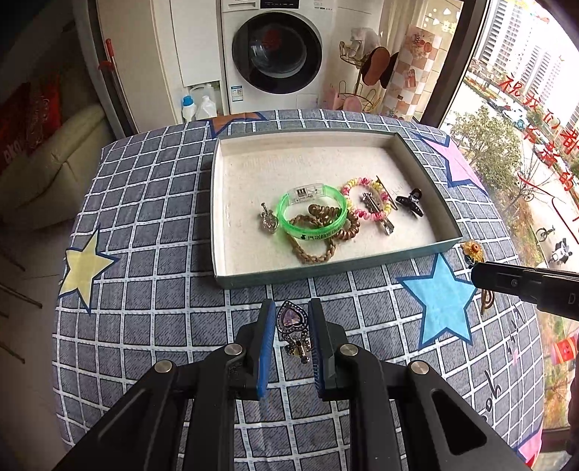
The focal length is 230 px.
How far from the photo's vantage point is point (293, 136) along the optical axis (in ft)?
1.052

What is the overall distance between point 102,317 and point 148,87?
3.415ft

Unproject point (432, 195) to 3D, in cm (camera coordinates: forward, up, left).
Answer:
(28.1, 6.0, -20.4)

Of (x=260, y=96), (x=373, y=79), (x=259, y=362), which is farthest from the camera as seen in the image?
(x=260, y=96)

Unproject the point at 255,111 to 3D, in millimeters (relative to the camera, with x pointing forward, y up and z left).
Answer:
(1314, 796, 218)

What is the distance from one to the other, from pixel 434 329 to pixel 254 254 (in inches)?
8.70

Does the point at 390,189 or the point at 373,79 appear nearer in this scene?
the point at 390,189

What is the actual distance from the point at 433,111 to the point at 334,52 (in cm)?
64.3

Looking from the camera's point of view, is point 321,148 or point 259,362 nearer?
point 259,362

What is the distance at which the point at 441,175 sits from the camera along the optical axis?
0.340 metres

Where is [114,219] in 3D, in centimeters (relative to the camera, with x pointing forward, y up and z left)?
(26.4, 2.6, 25.4)

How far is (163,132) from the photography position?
36.3 centimetres

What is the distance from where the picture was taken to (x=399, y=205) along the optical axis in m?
0.289

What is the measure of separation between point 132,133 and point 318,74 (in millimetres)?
1099

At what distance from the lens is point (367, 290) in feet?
0.755

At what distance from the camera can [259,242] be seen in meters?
0.252

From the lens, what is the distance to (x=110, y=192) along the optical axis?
11.39 inches

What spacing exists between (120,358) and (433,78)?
58.80 inches

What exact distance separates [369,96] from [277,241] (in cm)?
142.4

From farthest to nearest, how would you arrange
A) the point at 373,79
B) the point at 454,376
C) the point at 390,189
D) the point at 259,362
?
the point at 373,79 → the point at 390,189 → the point at 454,376 → the point at 259,362

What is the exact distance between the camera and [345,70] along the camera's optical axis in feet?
3.633

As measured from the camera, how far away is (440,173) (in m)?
0.342

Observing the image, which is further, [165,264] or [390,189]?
[390,189]
